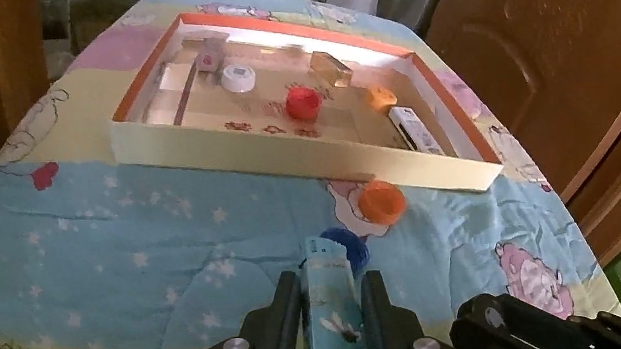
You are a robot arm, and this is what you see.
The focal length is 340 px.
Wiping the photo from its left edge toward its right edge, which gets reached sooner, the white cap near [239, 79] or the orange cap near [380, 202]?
The white cap.

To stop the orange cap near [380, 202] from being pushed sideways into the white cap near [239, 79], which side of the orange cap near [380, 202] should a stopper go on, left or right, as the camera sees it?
Left.

